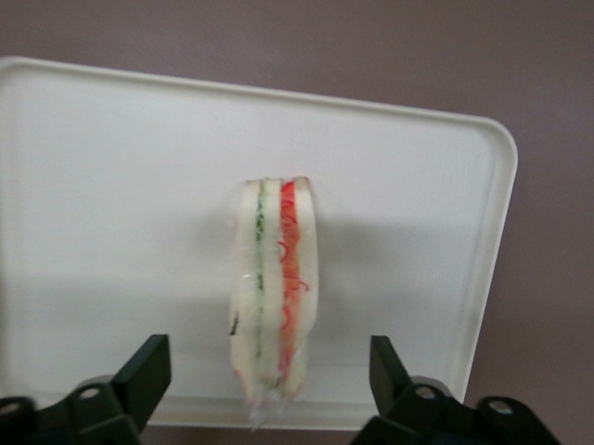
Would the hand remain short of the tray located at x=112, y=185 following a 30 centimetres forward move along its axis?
No.

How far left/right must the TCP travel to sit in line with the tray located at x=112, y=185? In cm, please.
12.1 to the left

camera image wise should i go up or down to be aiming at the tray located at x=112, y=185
up

